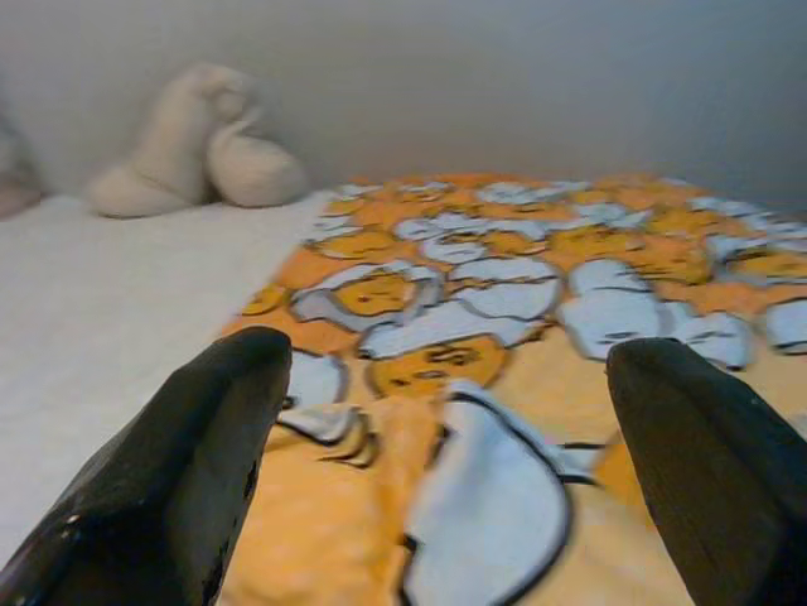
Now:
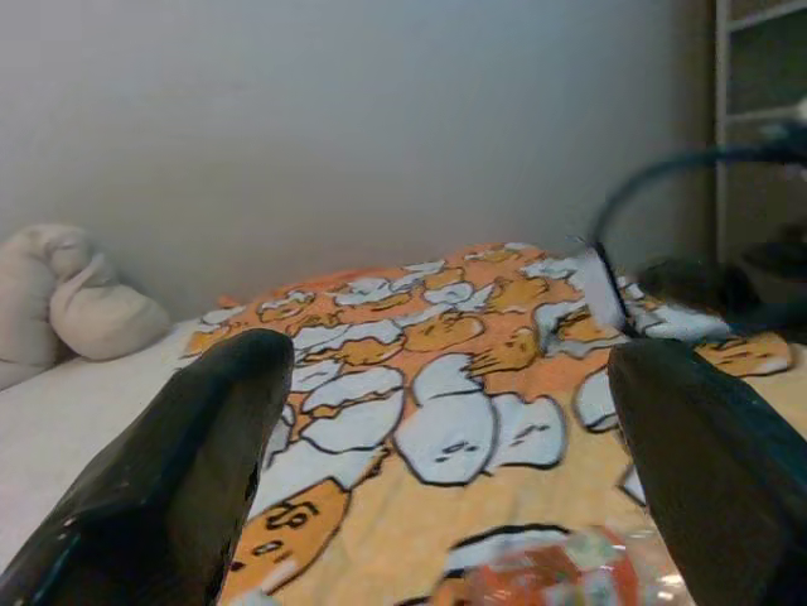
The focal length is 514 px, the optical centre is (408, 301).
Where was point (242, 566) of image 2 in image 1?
[407, 383]
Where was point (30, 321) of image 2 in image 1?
[190, 156]
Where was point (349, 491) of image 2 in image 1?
[508, 349]
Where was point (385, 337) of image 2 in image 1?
[529, 235]
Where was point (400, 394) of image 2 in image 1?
[554, 282]
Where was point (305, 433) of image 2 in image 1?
[457, 296]
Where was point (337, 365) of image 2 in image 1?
[481, 249]
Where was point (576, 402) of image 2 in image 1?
[760, 323]
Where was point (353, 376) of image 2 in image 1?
[500, 261]
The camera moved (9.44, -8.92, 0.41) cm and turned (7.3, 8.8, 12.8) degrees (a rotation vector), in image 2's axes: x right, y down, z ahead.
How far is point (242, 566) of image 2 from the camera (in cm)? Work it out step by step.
Match in image 1: (407, 383)
Lens distortion: small
Corrected for the turn = (407, 383) rotated by (-7.3, -8.8, -12.8) degrees = (353, 460)
Disparity in x = 353 − 242 = 111 px
Pixels from centre = 353 − 408 = -55 px
Depth = (focal length × move right − pixels from centre × move ahead) ÷ disparity = (514 × 9.44 − (-55) × 0.41) ÷ 111 = (4852.16 − (-22.55)) ÷ 111 = 4874.71 ÷ 111 = 43.9 cm
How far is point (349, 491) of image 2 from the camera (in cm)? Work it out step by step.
Match in image 1: (508, 349)
Lens distortion: small
Corrected for the turn = (508, 349) rotated by (-7.3, -8.8, -12.8) degrees = (445, 399)
Disparity in x = 445 − 349 = 96 px
Pixels from centre = 445 − 408 = 37 px
Depth = (focal length × move right − pixels from centre × move ahead) ÷ disparity = (514 × 9.44 − 37 × 0.41) ÷ 96 = (4852.16 − 15.17) ÷ 96 = 4836.99 ÷ 96 = 50.4 cm
